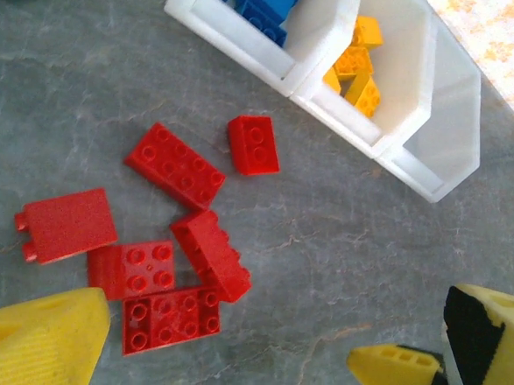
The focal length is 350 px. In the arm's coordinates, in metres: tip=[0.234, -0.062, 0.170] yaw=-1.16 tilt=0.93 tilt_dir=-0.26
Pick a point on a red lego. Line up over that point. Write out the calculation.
Red lego: at (70, 225)
Spot straight below the gripper: (123, 278)
Error right in the image ≈ -0.032 m
Error up in the image ≈ 0.029 m
Image right, in the arm's axes = (cos(yaw), sin(yaw)) = (cos(-1.16), sin(-1.16)) = (0.399, -0.917)
Image up, in the arm's axes = (-sin(yaw), cos(yaw)) = (0.917, 0.399)
Move = error right · image right + error up · image up = -0.032 · (0.399, -0.917) + 0.029 · (0.917, 0.399) = (0.014, 0.041) m
Goal = tip + move = (0.234, -0.062) + (0.014, 0.041) = (0.248, -0.021) m
Length of the move = √(0.014² + 0.041²) = 0.043 m
Already lined up (within 0.02 m)? 0.043 ≥ 0.02, so no
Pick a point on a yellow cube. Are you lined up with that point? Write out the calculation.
Yellow cube: at (368, 37)
Spot straight below the gripper: (123, 278)
Error right in the image ≈ 0.232 m
Error up in the image ≈ 0.246 m
Image right, in the arm's axes = (cos(yaw), sin(yaw)) = (cos(-1.16), sin(-1.16)) = (0.399, -0.917)
Image up, in the arm's axes = (-sin(yaw), cos(yaw)) = (0.917, 0.399)
Move = error right · image right + error up · image up = 0.232 · (0.399, -0.917) + 0.246 · (0.917, 0.399) = (0.318, -0.115) m
Goal = tip + move = (0.234, -0.062) + (0.318, -0.115) = (0.552, -0.177) m
Length of the move = √(0.318² + (-0.115)²) = 0.338 m
Lined up (within 0.02 m)? 0.338 ≥ 0.02, so no
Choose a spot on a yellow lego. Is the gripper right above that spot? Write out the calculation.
Yellow lego: at (362, 94)
Spot straight below the gripper: (123, 278)
Error right in the image ≈ 0.216 m
Error up in the image ≈ 0.173 m
Image right, in the arm's axes = (cos(yaw), sin(yaw)) = (cos(-1.16), sin(-1.16)) = (0.399, -0.917)
Image up, in the arm's axes = (-sin(yaw), cos(yaw)) = (0.917, 0.399)
Move = error right · image right + error up · image up = 0.216 · (0.399, -0.917) + 0.173 · (0.917, 0.399) = (0.245, -0.129) m
Goal = tip + move = (0.234, -0.062) + (0.245, -0.129) = (0.479, -0.191) m
Length of the move = √(0.245² + (-0.129)²) = 0.277 m
Lined up (within 0.02 m)? 0.277 ≥ 0.02, so no
